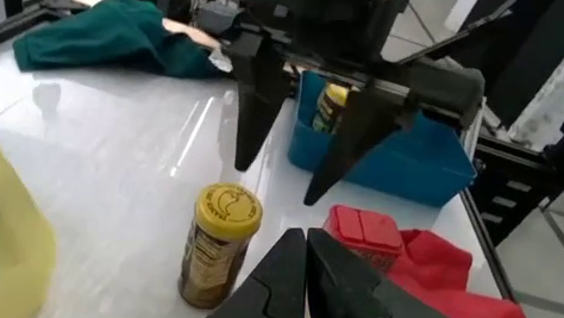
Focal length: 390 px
Of the two, the surface at <501, 103> and the surface at <102, 56>, which one is farther back?
Answer: Ranking the surface at <501, 103> and the surface at <102, 56> by depth, the farther comes out as the surface at <501, 103>.
Looking at this photo, what's the depth of the surface at <324, 269>?
Answer: The distance from the camera to the surface at <324, 269> is 0.078 m.
Measure the straight-line distance from the surface at <478, 55> to the surface at <340, 218>.
Answer: The surface at <478, 55> and the surface at <340, 218> sit about 0.532 m from each other.
Which one is more in the foreground, the surface at <478, 55> or the surface at <340, 218>?
Answer: For the surface at <478, 55> versus the surface at <340, 218>, closer to the camera is the surface at <340, 218>.
Depth comparison between the surface at <244, 167> and the surface at <176, 197>: which is farther?
Answer: Ranking the surface at <244, 167> and the surface at <176, 197> by depth, the farther comes out as the surface at <176, 197>.
